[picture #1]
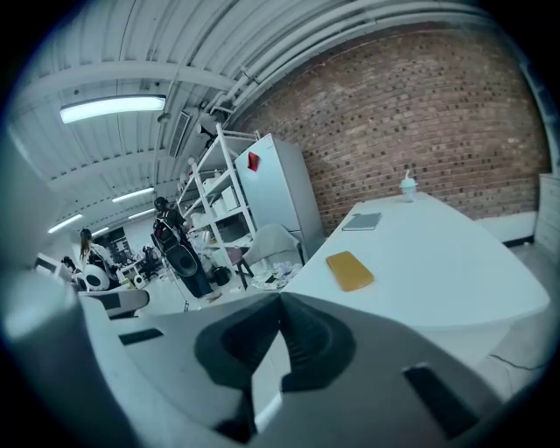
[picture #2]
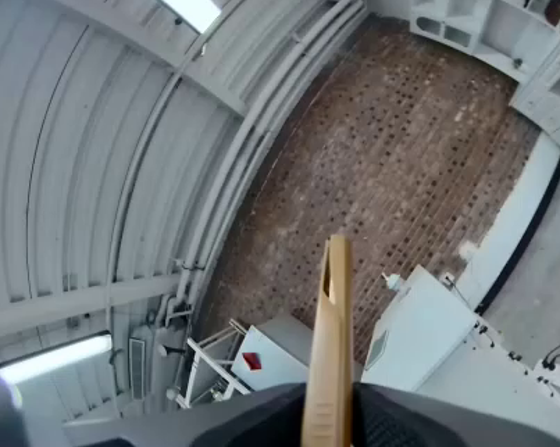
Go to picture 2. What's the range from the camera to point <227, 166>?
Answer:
216 cm
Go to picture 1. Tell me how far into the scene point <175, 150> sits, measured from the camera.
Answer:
195 cm
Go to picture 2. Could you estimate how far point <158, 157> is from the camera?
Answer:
193 cm
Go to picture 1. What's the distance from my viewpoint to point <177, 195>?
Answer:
443 cm
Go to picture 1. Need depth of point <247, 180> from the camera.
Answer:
126 cm
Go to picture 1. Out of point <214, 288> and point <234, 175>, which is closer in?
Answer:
Point <234, 175>
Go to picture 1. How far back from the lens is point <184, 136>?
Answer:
177 cm
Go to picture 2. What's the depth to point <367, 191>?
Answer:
180 cm
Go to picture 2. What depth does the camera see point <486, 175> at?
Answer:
138 cm
